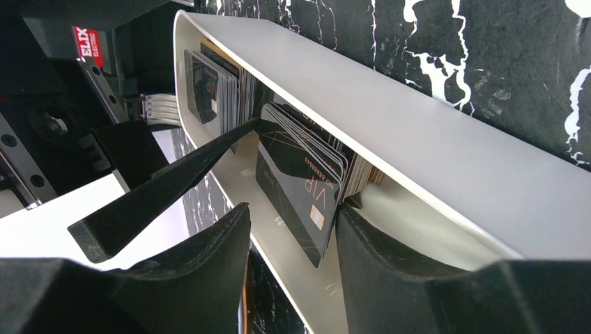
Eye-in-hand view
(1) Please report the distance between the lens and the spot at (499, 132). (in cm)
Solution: 12.6
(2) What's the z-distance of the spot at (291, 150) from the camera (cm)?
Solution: 16.9
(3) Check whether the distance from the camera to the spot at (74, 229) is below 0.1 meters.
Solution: No
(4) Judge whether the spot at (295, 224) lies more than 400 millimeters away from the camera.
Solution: No
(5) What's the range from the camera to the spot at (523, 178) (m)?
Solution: 0.093
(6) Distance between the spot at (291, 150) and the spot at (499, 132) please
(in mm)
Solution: 98
